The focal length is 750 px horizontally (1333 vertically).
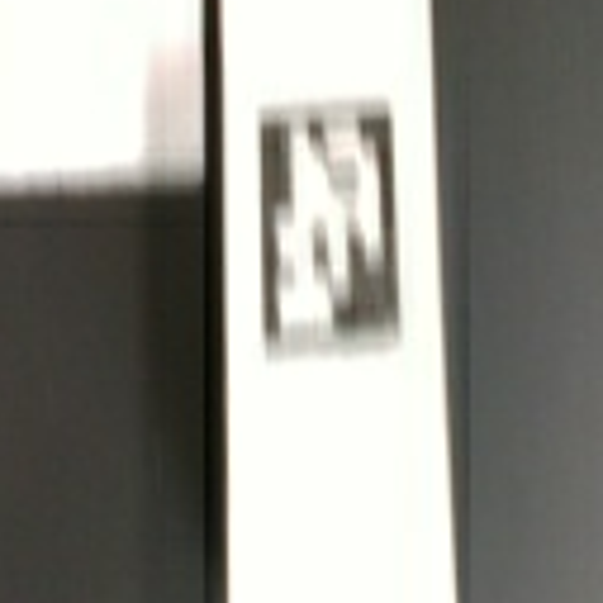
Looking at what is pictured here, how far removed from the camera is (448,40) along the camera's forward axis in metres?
0.140

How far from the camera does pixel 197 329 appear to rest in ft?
0.448

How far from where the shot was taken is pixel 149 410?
0.442 ft

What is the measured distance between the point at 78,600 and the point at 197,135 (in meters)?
0.051

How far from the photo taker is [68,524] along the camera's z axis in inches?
5.21

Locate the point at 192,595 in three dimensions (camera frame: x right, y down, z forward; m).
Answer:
(-0.019, 0.029, 0.131)

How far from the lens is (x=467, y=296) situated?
13.7 centimetres

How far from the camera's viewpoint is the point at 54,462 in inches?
5.26

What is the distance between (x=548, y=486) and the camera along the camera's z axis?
0.133m

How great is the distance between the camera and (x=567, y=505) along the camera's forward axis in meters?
0.133

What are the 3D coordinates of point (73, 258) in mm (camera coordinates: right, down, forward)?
(-41, -4, 138)

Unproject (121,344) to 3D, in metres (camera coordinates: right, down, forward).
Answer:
(-0.032, 0.004, 0.136)

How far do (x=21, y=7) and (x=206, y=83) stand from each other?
0.035 m

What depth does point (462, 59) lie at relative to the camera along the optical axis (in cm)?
14.0

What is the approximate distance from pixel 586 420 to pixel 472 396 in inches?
0.83

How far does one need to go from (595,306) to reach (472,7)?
39 mm

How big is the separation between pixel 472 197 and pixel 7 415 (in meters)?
0.086

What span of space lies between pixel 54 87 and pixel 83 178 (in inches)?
0.44
